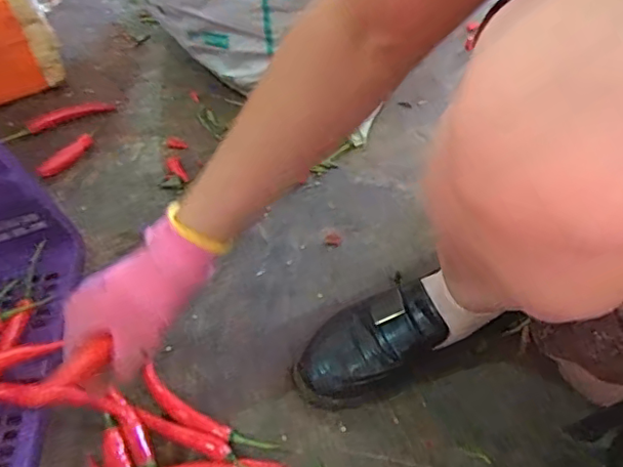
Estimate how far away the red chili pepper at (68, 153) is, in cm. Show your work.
Edge pixels: (39, 175), (93, 138)
True size ≈ 8.3 cm
Size in pixels = √((93 − 39)² + (175 − 138)²) = 65 px
Focal length ≈ 590 px
Depth = focal length × true size ÷ size in pixels = 590 × 8.3 ÷ 65 = 75.3 cm
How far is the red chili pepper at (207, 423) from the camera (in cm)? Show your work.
Edge pixels: (145, 366), (273, 449)
True size ≈ 13.8 cm
Size in pixels = √((273 − 145)² + (449 − 366)²) = 153 px
Depth = focal length × true size ÷ size in pixels = 590 × 13.8 ÷ 153 = 53.2 cm
